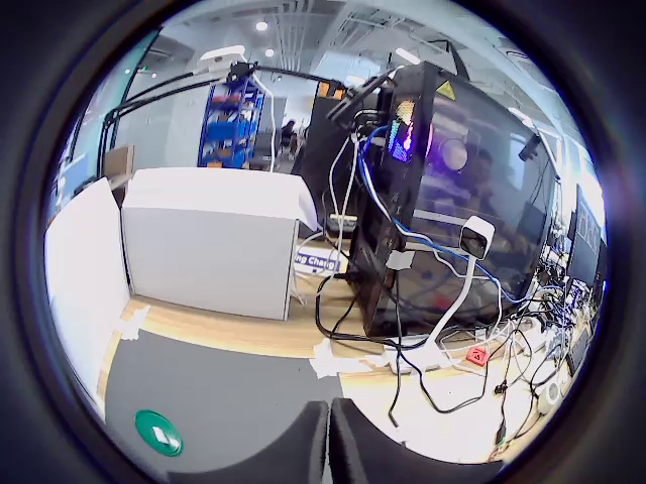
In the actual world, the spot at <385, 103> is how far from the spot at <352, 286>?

Just about 39.5 cm.

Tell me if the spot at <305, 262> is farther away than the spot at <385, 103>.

yes

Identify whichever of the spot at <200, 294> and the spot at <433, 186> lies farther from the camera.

I'd go with the spot at <200, 294>.

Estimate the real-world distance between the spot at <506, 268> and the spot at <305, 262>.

Roughly 48.4 cm in a straight line.

